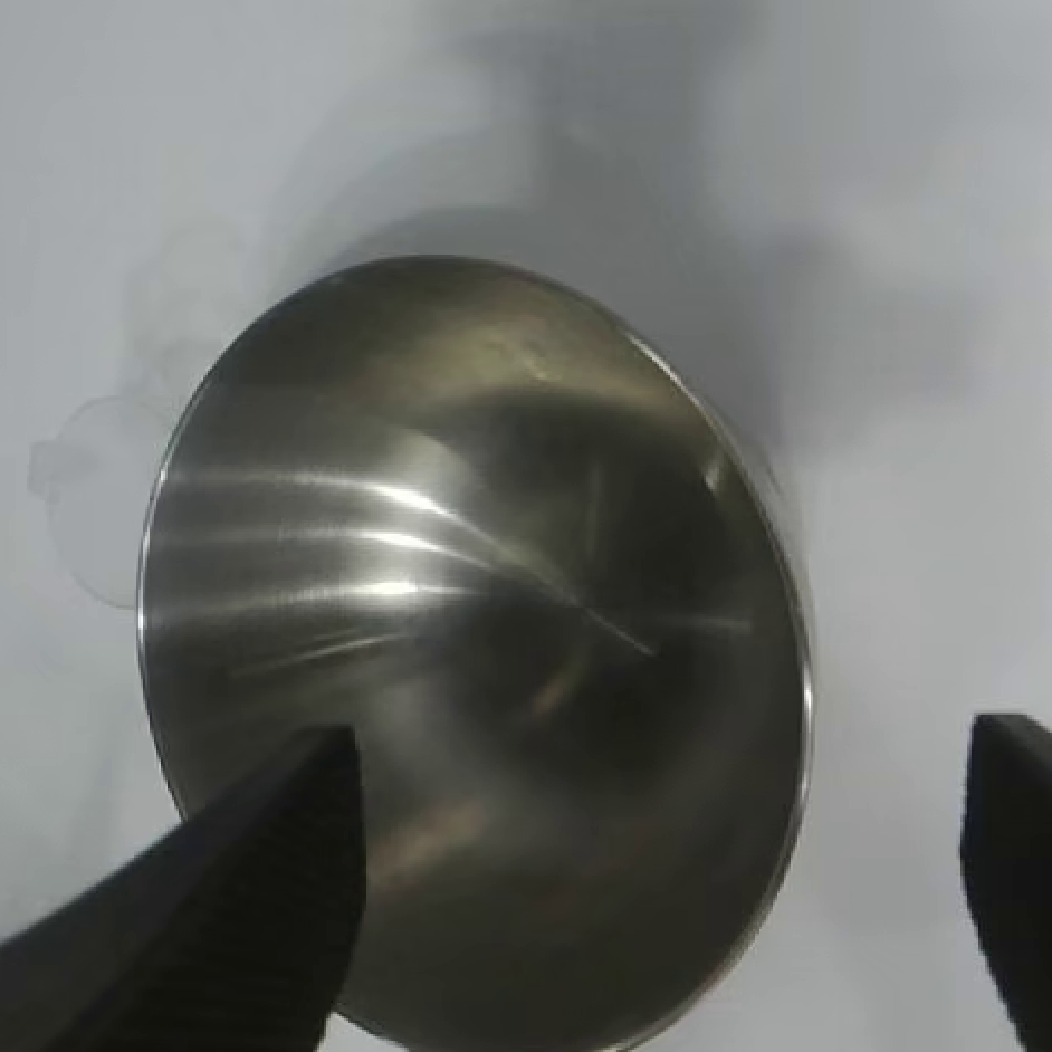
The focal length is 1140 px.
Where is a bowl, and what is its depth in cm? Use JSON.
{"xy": [479, 648], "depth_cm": 37.4}
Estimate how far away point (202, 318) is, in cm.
43.8
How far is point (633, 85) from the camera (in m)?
0.37
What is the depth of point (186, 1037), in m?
0.08
